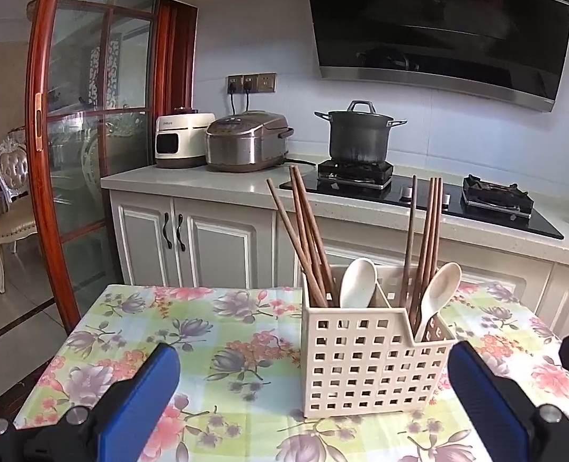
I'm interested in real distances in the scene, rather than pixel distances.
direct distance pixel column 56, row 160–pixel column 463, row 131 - 162.6 centimetres
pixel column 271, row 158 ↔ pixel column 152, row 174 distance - 47.4 centimetres
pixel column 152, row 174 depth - 120.7 centimetres
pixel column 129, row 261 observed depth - 125.8 centimetres
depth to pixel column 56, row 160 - 108.7 centimetres
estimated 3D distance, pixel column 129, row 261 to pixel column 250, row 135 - 71.2 centimetres
